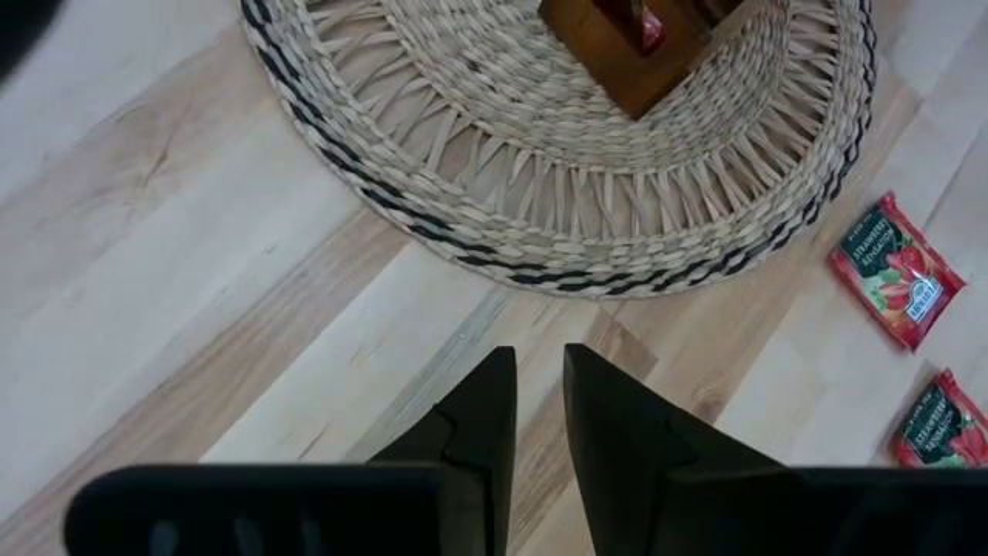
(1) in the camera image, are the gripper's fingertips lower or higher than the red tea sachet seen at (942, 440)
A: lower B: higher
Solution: B
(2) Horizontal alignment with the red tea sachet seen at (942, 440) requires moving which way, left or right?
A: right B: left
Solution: A
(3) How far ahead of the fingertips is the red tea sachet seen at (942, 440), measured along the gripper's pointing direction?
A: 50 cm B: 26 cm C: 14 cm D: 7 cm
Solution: C
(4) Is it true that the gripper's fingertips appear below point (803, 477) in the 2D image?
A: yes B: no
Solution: B
